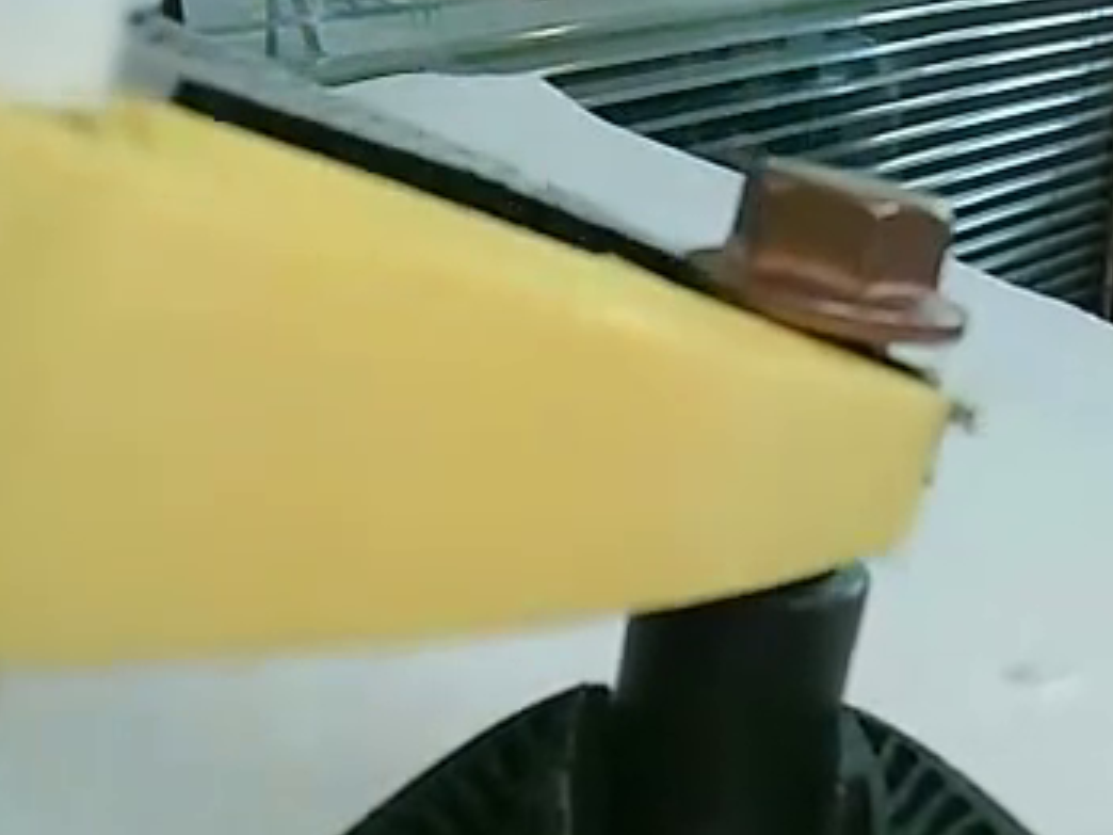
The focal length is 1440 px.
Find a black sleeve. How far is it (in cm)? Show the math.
Position in the image: (721, 811)
Endpoints: (578, 753), (838, 789)
Apparent span = √((838 - 578)² + (789 - 753)²) = 262 px
True span ≈ 2.3 cm
Distance = focal length × true span / apparent span = 1440 × 2.3 / 262 = 12.6 cm
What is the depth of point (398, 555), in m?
0.075
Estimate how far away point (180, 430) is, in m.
0.065
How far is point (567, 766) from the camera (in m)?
0.120
